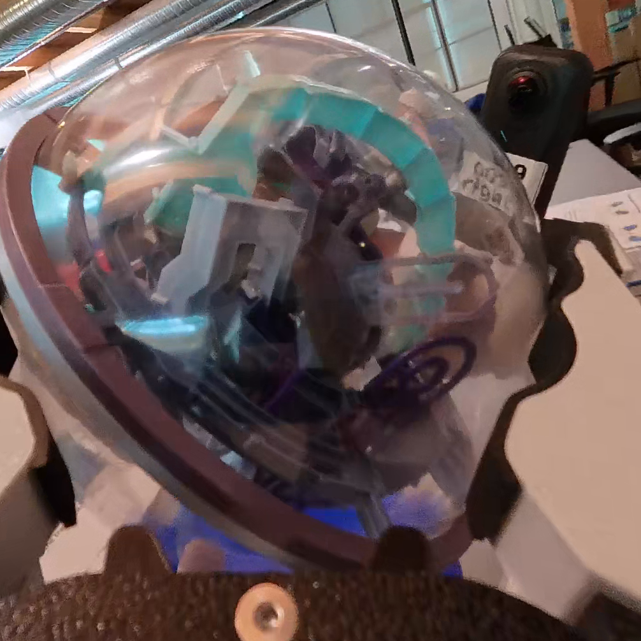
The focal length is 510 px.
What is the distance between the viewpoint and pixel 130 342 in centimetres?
10.1

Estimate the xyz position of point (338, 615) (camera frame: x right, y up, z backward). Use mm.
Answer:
(1, -28, -54)

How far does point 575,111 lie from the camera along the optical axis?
9.85 inches

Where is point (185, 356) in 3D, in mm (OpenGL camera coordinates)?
(-28, -7, -104)

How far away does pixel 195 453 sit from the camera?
0.313ft

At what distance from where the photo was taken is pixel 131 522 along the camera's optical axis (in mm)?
135

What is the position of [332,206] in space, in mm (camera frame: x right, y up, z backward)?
(2, 27, -117)

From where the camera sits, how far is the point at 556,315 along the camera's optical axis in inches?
3.97

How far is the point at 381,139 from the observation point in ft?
0.41

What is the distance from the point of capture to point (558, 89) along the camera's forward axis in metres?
0.25

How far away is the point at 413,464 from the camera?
4.62 inches

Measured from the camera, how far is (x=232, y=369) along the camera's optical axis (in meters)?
0.11
